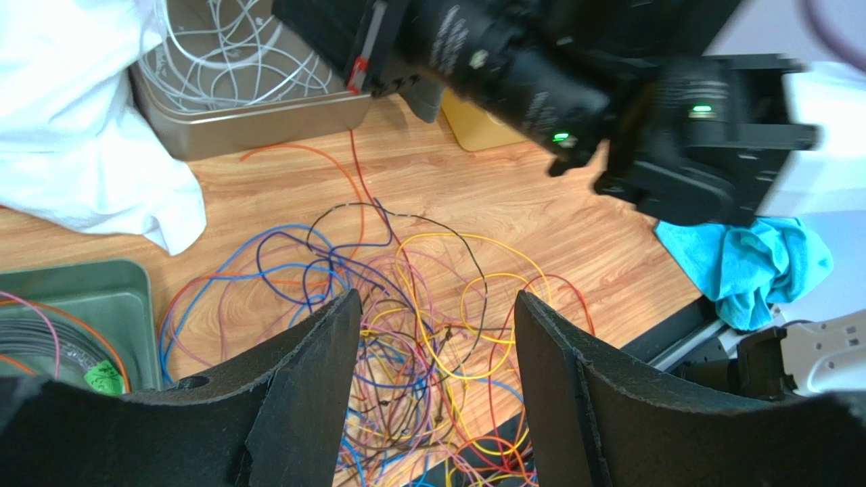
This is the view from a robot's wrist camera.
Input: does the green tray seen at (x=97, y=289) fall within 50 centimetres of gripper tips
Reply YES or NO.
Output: YES
